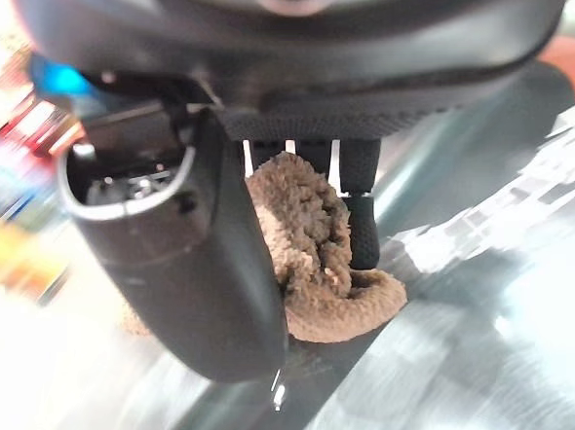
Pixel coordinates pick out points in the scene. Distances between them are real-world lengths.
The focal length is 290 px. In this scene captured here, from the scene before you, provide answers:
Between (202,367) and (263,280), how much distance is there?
30mm

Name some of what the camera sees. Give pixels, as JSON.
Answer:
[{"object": "cloth", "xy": [320, 261]}]

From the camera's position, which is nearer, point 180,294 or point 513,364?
point 180,294

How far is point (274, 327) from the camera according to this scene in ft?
0.24

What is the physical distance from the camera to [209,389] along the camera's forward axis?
0.17 meters

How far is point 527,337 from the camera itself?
11.1cm

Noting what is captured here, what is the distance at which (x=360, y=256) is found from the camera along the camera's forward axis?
0.12 metres

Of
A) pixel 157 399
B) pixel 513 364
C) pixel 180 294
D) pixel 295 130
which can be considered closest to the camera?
pixel 180 294

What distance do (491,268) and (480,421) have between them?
0.204 ft

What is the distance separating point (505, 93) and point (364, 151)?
16.8 cm

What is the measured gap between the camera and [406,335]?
0.434 ft

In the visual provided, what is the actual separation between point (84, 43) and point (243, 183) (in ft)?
0.11

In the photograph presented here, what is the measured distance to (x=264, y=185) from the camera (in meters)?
0.10

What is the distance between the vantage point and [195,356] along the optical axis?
7.0cm

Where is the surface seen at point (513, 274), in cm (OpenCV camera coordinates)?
(9.8, 2.6, 12.6)

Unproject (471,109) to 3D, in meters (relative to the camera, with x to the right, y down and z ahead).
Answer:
(0.135, -0.077, 0.216)

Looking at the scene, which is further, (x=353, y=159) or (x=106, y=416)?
(x=106, y=416)

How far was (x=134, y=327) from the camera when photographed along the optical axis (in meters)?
0.12
